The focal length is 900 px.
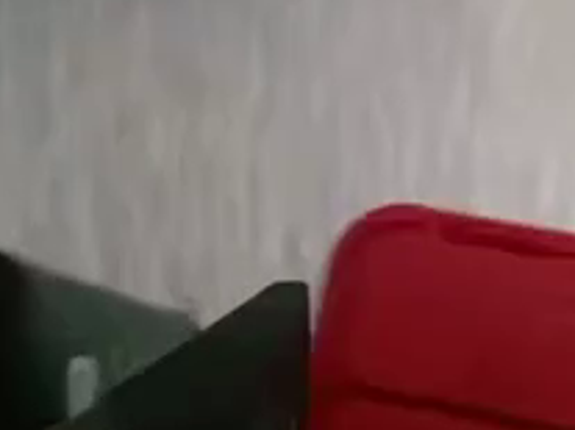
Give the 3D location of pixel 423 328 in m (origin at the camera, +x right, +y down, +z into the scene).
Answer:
(0.016, 0.013, 0.102)

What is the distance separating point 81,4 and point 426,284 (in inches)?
6.51

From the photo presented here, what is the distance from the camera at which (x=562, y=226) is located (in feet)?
0.645

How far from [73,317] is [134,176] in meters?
0.081

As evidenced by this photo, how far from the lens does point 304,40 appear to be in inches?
8.79

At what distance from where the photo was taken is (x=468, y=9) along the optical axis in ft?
0.705

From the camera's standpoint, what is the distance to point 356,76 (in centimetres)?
21.8

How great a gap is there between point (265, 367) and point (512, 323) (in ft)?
0.102

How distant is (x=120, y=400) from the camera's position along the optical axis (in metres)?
0.078

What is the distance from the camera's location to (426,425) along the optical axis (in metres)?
0.099

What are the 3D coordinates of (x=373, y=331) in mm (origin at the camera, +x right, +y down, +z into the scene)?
(10, 13, 104)

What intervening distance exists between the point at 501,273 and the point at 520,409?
0.016m

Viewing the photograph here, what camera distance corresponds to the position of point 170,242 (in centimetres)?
21.8

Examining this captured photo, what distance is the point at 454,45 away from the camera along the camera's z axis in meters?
0.214

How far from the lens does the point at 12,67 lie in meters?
0.240

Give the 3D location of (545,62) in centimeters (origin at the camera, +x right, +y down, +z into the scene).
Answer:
(6.2, -3.6, 20.7)

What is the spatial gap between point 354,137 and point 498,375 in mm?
121
